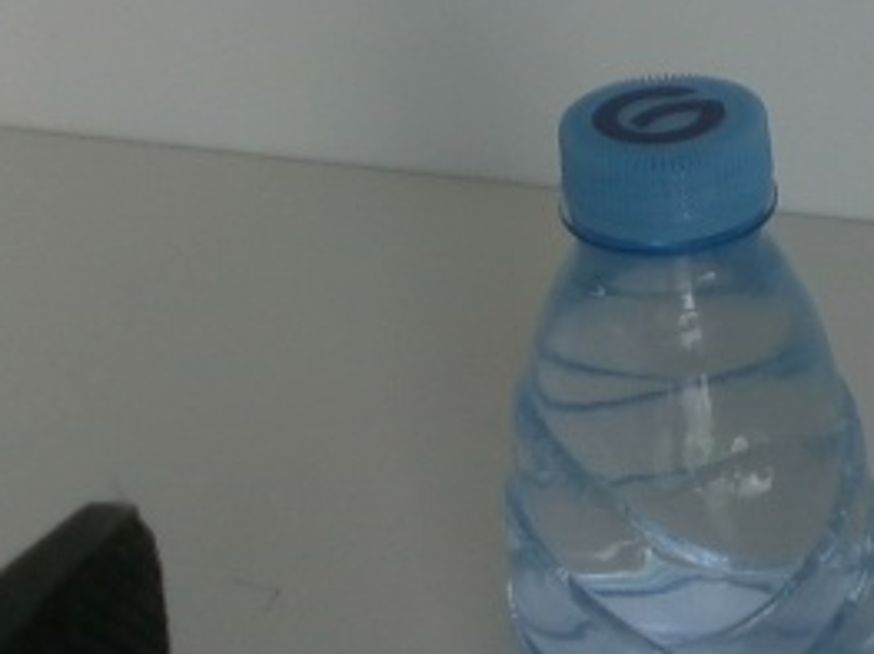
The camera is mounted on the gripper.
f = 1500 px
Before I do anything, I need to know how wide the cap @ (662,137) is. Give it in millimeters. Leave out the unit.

30

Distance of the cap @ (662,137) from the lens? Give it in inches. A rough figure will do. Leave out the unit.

8

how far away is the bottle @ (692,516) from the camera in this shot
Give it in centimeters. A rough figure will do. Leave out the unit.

23

